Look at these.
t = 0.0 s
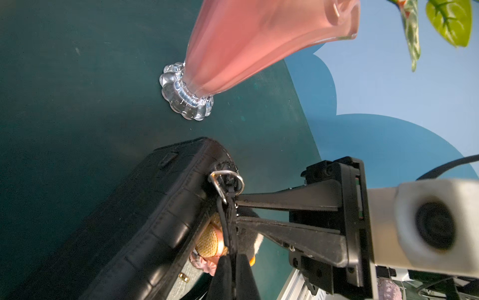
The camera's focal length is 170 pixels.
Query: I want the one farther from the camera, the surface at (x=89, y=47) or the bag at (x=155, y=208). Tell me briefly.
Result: The surface at (x=89, y=47) is deeper.
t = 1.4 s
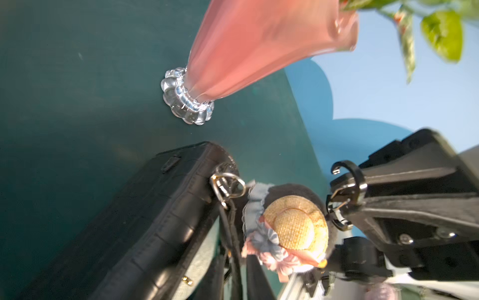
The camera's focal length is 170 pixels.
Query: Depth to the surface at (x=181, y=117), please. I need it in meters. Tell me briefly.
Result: The surface at (x=181, y=117) sits about 0.258 metres away.
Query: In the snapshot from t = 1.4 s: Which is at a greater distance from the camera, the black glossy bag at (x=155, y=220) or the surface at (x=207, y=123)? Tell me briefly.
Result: the surface at (x=207, y=123)
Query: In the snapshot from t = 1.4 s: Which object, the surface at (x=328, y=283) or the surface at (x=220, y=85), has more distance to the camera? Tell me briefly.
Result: the surface at (x=328, y=283)
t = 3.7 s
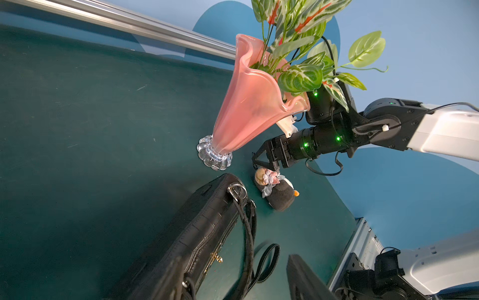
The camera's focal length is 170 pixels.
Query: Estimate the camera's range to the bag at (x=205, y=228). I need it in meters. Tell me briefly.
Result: Roughly 0.182 metres.
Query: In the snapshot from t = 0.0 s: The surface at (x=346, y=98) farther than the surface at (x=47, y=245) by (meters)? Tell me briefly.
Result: About 0.356 metres further away.
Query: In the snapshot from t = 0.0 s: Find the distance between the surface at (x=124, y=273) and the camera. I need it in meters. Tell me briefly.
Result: 0.086 metres or so.
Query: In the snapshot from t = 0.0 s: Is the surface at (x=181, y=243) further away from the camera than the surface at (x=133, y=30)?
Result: no
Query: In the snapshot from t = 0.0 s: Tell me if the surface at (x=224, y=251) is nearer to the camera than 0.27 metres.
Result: yes
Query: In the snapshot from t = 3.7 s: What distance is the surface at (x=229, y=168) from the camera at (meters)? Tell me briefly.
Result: Maybe 0.393 metres.
